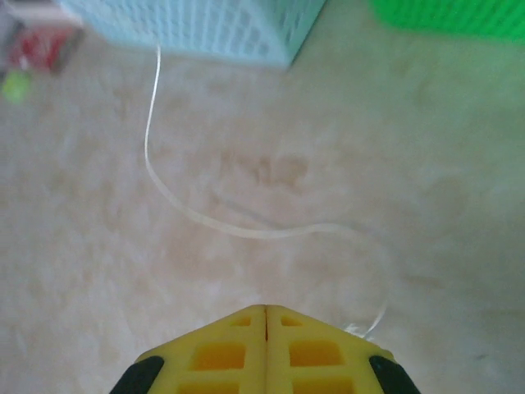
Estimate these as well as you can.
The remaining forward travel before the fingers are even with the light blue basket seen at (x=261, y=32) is 19 centimeters.
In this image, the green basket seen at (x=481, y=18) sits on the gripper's right.
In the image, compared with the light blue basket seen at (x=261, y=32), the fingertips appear lower.
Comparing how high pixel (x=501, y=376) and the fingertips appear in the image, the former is lower.
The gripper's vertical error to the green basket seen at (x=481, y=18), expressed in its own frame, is 9 centimeters up.
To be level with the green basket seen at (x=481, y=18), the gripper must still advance 14 centimeters.
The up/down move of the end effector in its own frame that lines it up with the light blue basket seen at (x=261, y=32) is 8 centimeters up.
